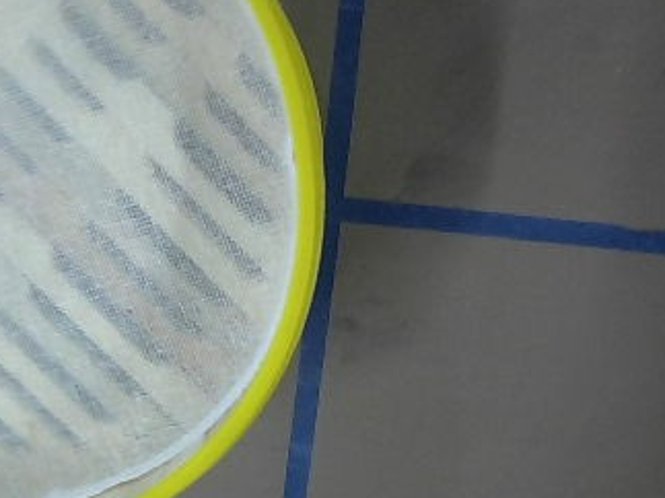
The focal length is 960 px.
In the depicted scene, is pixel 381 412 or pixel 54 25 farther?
pixel 381 412

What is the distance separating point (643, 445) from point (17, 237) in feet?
0.880

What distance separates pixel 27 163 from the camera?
0.296 m

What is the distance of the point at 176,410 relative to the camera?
0.305 metres

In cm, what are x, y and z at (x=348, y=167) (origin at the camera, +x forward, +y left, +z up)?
(38.3, -0.6, 3.2)

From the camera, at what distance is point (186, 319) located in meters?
0.302

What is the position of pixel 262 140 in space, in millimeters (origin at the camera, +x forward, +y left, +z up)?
(292, 21, 32)

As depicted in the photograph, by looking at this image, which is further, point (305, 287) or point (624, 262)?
point (624, 262)

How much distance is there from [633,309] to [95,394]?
22.0cm

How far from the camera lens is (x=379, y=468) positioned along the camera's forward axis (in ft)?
1.326

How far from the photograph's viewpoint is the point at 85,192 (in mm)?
297

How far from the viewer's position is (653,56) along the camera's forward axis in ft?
1.249

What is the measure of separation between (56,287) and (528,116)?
0.193 meters

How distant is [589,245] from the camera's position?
39.1 centimetres

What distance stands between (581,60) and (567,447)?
0.158 metres

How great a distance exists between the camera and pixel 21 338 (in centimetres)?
30.3

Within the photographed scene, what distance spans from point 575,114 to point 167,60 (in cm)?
17.1

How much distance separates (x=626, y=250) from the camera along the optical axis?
1.285 ft

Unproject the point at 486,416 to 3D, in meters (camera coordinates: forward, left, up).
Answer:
(0.402, -0.065, -0.071)

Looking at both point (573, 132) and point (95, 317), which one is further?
point (573, 132)

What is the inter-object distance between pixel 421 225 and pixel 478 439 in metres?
0.095
